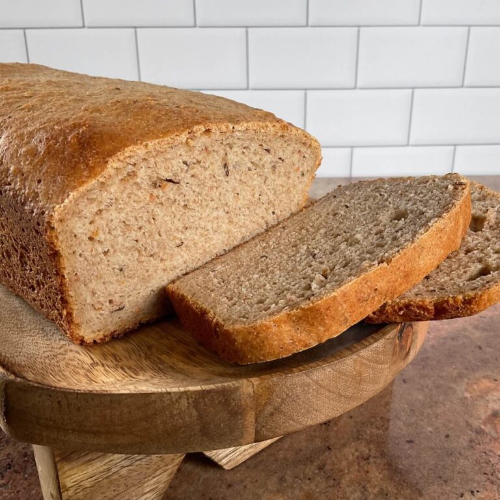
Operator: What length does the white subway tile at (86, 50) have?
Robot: 0.15 meters
